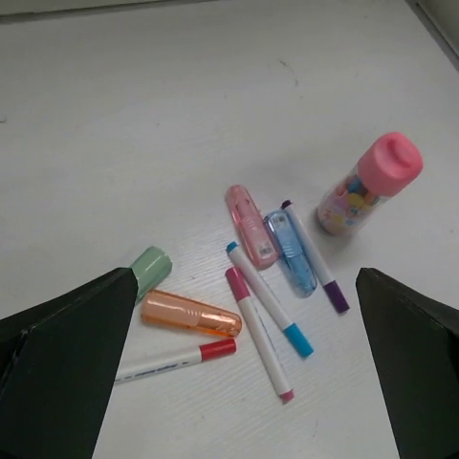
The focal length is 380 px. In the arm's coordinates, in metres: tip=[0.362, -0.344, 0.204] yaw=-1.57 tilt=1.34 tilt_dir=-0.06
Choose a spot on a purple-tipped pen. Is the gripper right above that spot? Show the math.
Purple-tipped pen: at (319, 264)
Where the gripper would land: (201, 345)
Offset right in the picture: about 0.108 m
Offset up in the picture: about 0.077 m
Picture right, in the arm's axes = (cos(yaw), sin(yaw)) = (cos(-1.57), sin(-1.57)) = (0.001, -1.000)
Picture up, in the arm's axes = (-sin(yaw), cos(yaw)) = (1.000, 0.001)
Move = offset right * picture right + offset up * picture up = 0.108 * (0.001, -1.000) + 0.077 * (1.000, 0.001) = (0.077, -0.108) m
Target = tip + move = (0.362, -0.344) + (0.077, -0.108) = (0.439, -0.452) m
Length of the move = sqrt(0.077^2 + (-0.108)^2) = 0.133 m
Lined up (within 0.02 m)? 0.133 >= 0.02, so no
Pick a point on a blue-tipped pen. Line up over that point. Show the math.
Blue-tipped pen: at (271, 300)
Where the gripper would land: (201, 345)
Offset right in the picture: about 0.060 m
Offset up in the picture: about 0.040 m
Picture right, in the arm's axes = (cos(yaw), sin(yaw)) = (cos(-1.57), sin(-1.57)) = (0.001, -1.000)
Picture up, in the arm's axes = (-sin(yaw), cos(yaw)) = (1.000, 0.001)
Move = offset right * picture right + offset up * picture up = 0.060 * (0.001, -1.000) + 0.040 * (1.000, 0.001) = (0.040, -0.060) m
Target = tip + move = (0.362, -0.344) + (0.040, -0.060) = (0.402, -0.404) m
Length of the move = sqrt(0.040^2 + (-0.060)^2) = 0.072 m
Lined up to begin with (within 0.02 m)? 0.072 >= 0.02, so no
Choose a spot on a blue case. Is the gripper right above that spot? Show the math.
Blue case: at (294, 250)
Where the gripper would land: (201, 345)
Offset right in the picture: about 0.081 m
Offset up in the picture: about 0.088 m
Picture right, in the arm's axes = (cos(yaw), sin(yaw)) = (cos(-1.57), sin(-1.57)) = (0.001, -1.000)
Picture up, in the arm's axes = (-sin(yaw), cos(yaw)) = (1.000, 0.001)
Move = offset right * picture right + offset up * picture up = 0.081 * (0.001, -1.000) + 0.088 * (1.000, 0.001) = (0.088, -0.081) m
Target = tip + move = (0.362, -0.344) + (0.088, -0.081) = (0.450, -0.425) m
Length of the move = sqrt(0.088^2 + (-0.081)^2) = 0.120 m
Lined up (within 0.02 m)? 0.120 >= 0.02, so no
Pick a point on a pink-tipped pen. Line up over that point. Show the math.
Pink-tipped pen: at (257, 330)
Where the gripper would land: (201, 345)
Offset right in the picture: about 0.047 m
Offset up in the picture: about 0.013 m
Picture right, in the arm's axes = (cos(yaw), sin(yaw)) = (cos(-1.57), sin(-1.57)) = (0.001, -1.000)
Picture up, in the arm's axes = (-sin(yaw), cos(yaw)) = (1.000, 0.001)
Move = offset right * picture right + offset up * picture up = 0.047 * (0.001, -1.000) + 0.013 * (1.000, 0.001) = (0.013, -0.047) m
Target = tip + move = (0.362, -0.344) + (0.013, -0.047) = (0.375, -0.391) m
Length of the move = sqrt(0.013^2 + (-0.047)^2) = 0.049 m
Lined up to begin with (within 0.02 m)? 0.049 >= 0.02, so no
